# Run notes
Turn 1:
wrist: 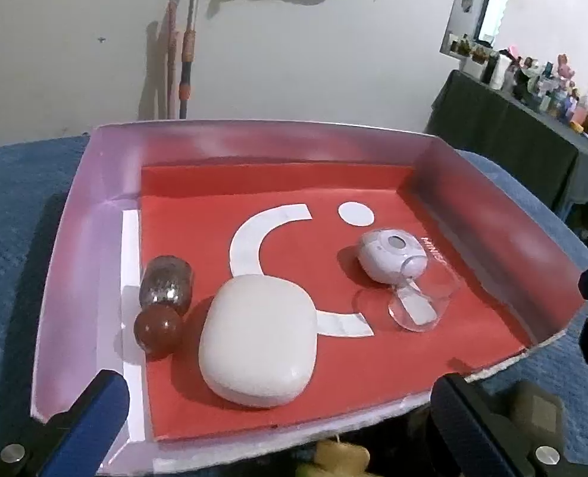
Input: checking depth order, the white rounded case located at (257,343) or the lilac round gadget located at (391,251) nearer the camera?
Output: The white rounded case.
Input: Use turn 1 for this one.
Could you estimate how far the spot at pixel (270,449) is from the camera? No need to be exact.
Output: 115 mm.
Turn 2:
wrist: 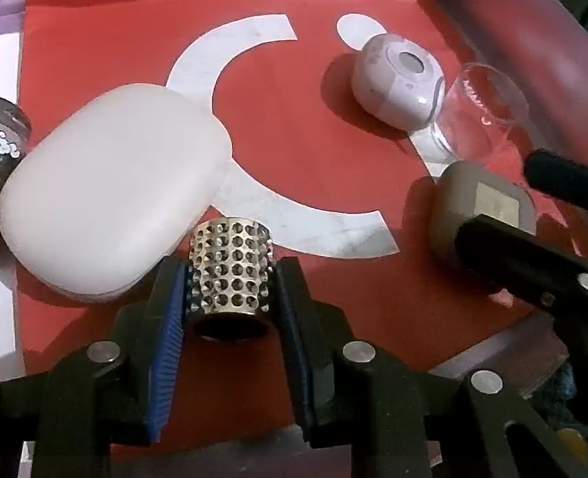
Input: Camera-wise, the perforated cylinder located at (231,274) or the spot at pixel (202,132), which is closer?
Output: The perforated cylinder located at (231,274).
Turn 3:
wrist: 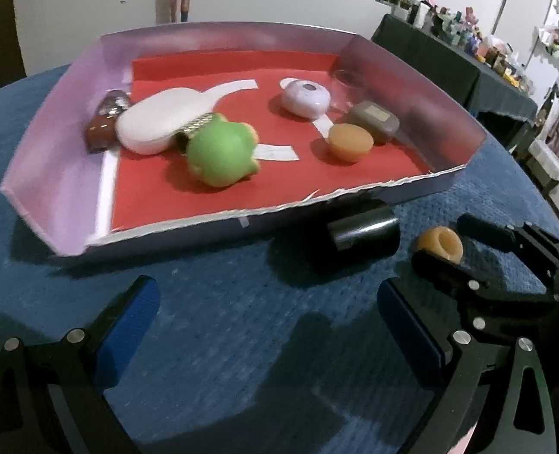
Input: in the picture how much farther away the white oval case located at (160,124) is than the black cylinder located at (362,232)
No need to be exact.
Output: 34 mm.
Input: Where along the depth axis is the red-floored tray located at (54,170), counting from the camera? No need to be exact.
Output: 108 mm.
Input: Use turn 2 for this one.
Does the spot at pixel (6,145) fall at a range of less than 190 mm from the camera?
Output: Yes.
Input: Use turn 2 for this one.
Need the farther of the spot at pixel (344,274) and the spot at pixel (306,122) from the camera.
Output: The spot at pixel (306,122).
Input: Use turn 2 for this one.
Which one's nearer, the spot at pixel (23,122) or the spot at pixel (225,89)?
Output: The spot at pixel (23,122).
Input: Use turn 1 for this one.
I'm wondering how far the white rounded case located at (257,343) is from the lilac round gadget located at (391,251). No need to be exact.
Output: 127 mm.
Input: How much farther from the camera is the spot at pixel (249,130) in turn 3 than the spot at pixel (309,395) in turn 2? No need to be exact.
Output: 77 mm.
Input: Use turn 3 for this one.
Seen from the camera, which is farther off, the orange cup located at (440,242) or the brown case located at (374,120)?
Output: The brown case.
